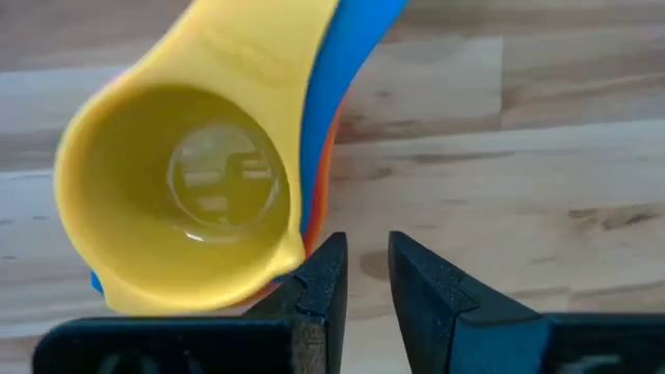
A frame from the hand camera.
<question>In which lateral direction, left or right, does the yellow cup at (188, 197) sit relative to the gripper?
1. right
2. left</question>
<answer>2</answer>
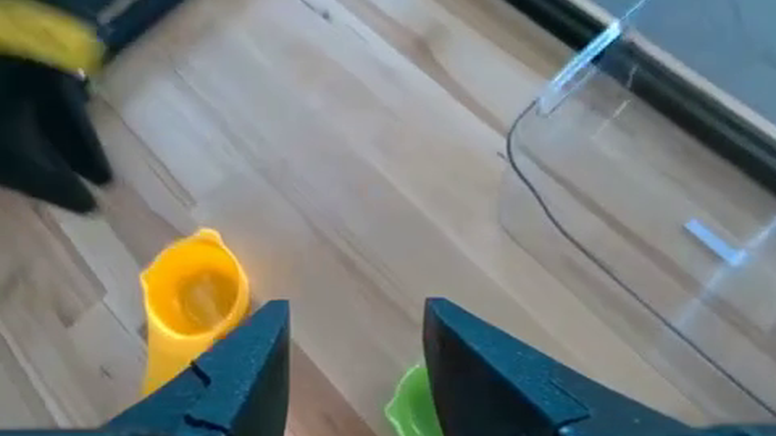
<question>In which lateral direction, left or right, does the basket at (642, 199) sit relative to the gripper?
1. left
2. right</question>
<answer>2</answer>
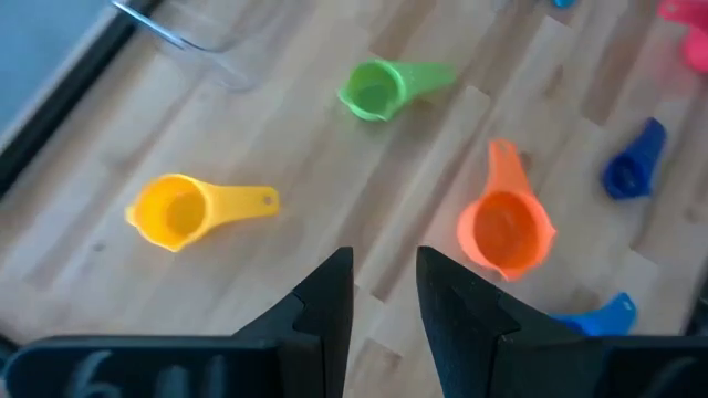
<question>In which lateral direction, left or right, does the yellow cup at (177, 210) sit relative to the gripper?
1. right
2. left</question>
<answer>2</answer>
